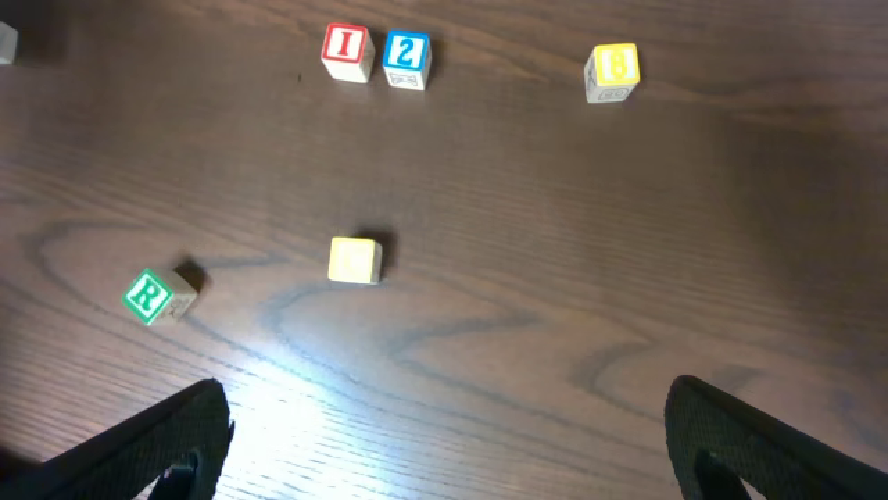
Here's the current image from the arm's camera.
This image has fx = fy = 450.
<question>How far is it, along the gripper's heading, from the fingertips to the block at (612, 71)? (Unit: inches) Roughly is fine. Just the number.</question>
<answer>11</answer>
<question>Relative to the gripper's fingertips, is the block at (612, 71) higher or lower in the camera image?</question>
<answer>higher</answer>
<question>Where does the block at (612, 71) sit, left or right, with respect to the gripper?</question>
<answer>right</answer>
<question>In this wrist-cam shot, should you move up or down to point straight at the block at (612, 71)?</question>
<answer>up</answer>
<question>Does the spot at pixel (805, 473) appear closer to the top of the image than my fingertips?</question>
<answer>no</answer>
